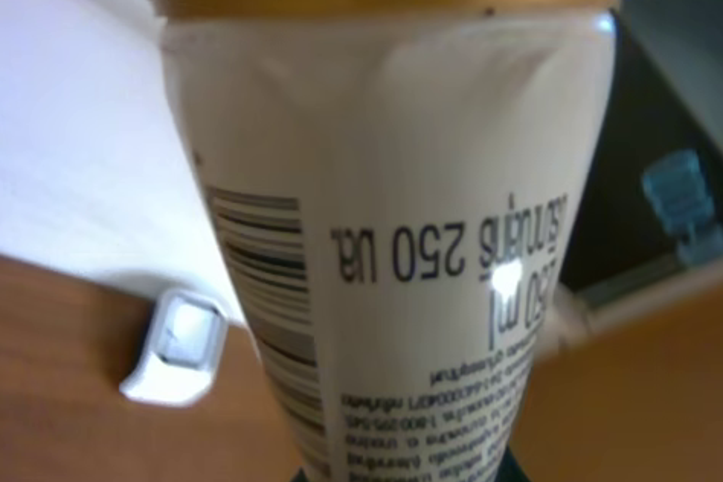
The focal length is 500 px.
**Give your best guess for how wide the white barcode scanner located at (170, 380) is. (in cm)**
9.6 cm, roughly.

